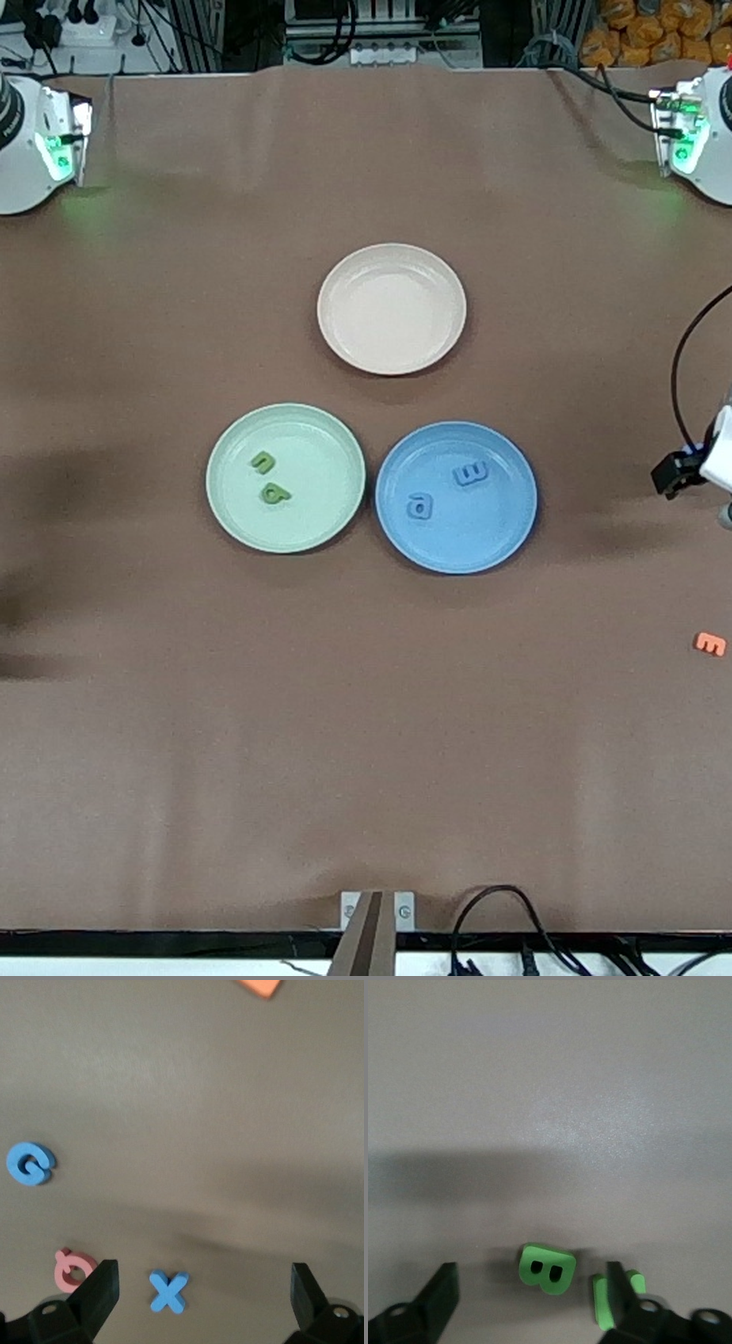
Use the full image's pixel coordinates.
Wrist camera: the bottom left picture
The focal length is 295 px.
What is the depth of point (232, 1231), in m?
0.227
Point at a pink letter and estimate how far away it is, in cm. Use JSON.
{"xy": [74, 1268], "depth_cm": 23.3}
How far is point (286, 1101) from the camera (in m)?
0.212
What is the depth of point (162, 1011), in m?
0.206
